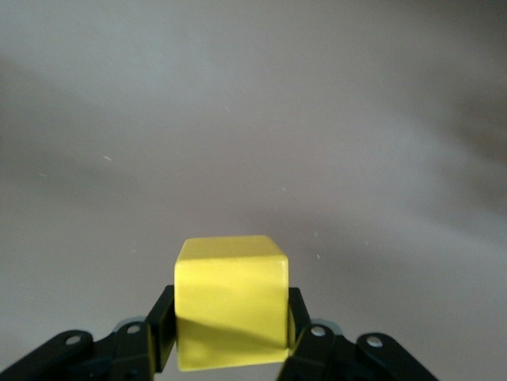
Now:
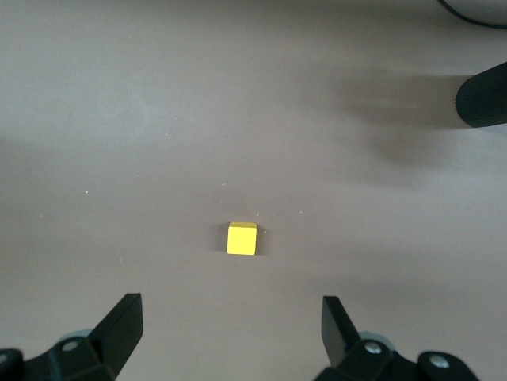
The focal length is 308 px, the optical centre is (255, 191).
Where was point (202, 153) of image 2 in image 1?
[268, 144]
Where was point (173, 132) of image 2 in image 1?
[238, 109]
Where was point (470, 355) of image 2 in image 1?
out of view
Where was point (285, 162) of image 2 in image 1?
[367, 179]
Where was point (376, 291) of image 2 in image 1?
[426, 348]
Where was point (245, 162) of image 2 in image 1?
[318, 168]
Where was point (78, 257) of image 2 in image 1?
[82, 236]
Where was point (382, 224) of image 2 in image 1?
[456, 276]
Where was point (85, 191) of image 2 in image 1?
[108, 158]
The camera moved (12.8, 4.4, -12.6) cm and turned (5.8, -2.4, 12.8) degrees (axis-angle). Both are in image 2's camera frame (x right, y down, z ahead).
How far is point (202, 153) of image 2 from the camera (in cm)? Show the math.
Same point in image 1: (268, 144)
Lens distortion: small
With the camera's turn undone = (268, 144) rotated by (-5.8, 2.4, -12.8) degrees = (273, 172)
Shift in x = 273 − 202 = 71 px
Pixels from centre = 273 − 255 = 18 px
Depth = (focal length × move right − pixels from centre × move ahead) ÷ shift = (308 × 12.8 − 18 × (-12.6)) ÷ 71 = (3942.4 − (-226.8)) ÷ 71 = 4169.2 ÷ 71 = 58.7 cm
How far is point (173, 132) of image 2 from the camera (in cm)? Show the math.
Same point in image 1: (238, 109)
Lens distortion: small
With the camera's turn undone = (238, 109) rotated by (-5.8, 2.4, -12.8) degrees = (237, 146)
Shift in x = 237 − 173 = 64 px
Pixels from centre = 237 − 255 = -18 px
Depth = (focal length × move right − pixels from centre × move ahead) ÷ shift = (308 × 12.8 − (-18) × (-12.6)) ÷ 64 = (3942.4 − 226.8) ÷ 64 = 3715.6 ÷ 64 = 58.1 cm
